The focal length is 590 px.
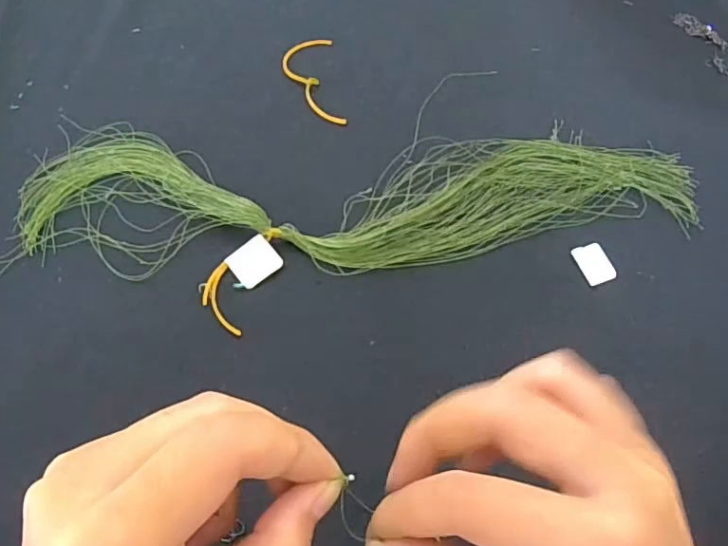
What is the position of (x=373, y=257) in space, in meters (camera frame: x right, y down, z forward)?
(0.004, -0.007, 0.259)

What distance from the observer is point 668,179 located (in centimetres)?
31.0

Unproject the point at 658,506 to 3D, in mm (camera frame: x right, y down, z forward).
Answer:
(75, 55, 124)

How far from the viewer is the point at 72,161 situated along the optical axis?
0.908ft

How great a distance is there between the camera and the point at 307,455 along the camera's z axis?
5.47 inches

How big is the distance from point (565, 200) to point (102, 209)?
23.0 cm

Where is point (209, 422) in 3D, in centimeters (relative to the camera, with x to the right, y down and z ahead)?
(-3.5, 3.3, 12.4)

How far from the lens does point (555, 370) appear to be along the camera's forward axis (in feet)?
0.51

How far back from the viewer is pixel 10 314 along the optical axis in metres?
0.23

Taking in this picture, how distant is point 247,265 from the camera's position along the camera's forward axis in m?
0.25

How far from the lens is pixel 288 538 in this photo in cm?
13.3

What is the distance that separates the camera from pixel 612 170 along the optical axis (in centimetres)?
30.7

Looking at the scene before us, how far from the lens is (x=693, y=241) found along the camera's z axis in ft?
0.96
